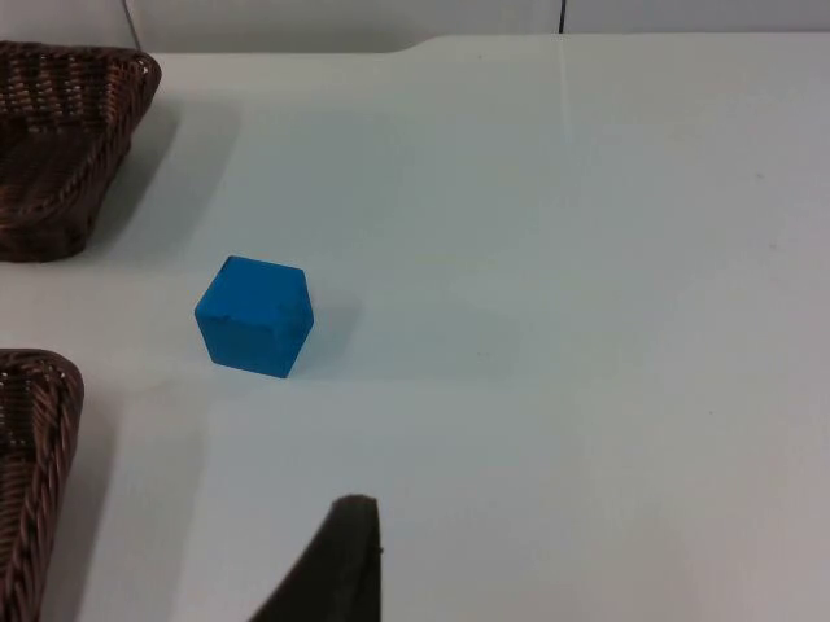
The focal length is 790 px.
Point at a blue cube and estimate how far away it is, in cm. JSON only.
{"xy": [256, 316], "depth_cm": 44.9}
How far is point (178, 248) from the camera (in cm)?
55.9
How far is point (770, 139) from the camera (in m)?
0.611
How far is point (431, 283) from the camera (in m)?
0.527
